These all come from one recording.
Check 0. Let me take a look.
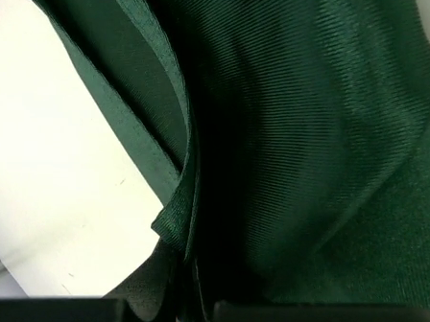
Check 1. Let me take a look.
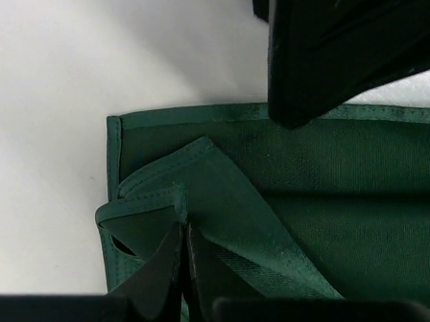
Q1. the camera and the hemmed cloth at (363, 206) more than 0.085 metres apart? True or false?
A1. true

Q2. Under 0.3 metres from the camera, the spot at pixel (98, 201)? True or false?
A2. true

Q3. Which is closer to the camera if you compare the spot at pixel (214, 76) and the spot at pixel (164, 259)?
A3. the spot at pixel (164, 259)

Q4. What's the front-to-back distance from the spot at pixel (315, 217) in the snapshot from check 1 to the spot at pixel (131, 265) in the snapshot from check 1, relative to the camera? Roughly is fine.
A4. approximately 0.03 metres

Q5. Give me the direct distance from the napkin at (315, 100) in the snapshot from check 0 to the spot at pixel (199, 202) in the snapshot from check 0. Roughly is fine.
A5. approximately 0.05 metres

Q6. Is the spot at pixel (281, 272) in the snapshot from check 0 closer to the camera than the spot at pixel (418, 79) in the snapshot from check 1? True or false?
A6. true

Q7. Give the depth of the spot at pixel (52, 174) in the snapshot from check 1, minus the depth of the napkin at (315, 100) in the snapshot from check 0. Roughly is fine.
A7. 0.11 metres

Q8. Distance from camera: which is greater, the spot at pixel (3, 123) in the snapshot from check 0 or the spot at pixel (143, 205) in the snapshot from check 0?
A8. the spot at pixel (3, 123) in the snapshot from check 0

